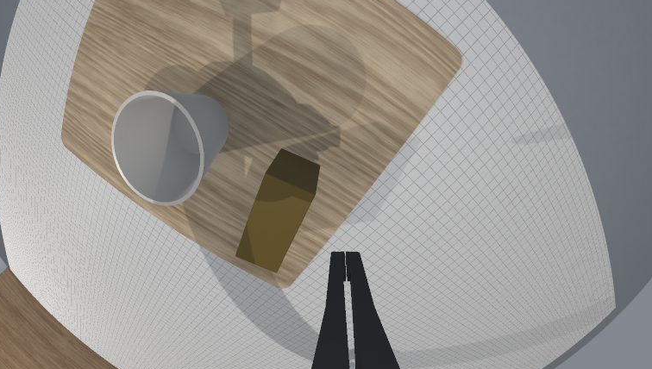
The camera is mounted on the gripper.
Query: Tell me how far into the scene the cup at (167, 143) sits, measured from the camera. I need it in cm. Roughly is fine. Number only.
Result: 22
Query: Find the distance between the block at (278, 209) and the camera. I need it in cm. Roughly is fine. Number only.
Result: 20
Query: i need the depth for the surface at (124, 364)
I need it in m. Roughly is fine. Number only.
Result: 0.50
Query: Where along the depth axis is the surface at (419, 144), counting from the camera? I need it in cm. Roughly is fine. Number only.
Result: 24
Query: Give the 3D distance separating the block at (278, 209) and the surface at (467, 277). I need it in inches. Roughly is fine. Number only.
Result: 10
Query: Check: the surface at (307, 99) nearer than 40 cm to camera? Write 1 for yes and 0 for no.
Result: 1
